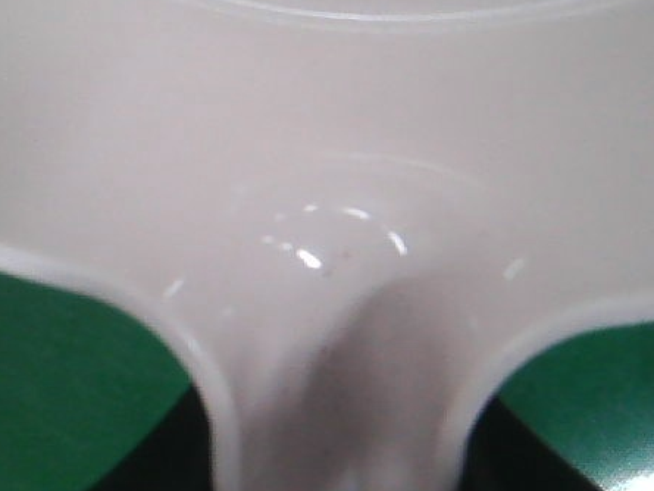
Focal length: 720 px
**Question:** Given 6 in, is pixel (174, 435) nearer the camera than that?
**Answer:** Yes

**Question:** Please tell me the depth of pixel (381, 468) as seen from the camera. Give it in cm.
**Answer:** Close to 9.5 cm.

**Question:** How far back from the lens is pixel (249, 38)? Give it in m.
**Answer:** I'd estimate 0.119 m.

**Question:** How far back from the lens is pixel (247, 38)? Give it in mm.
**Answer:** Roughly 119 mm.

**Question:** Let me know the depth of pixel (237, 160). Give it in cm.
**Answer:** Approximately 11.3 cm.

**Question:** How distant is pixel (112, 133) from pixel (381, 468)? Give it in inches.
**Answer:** It's about 2.5 in.

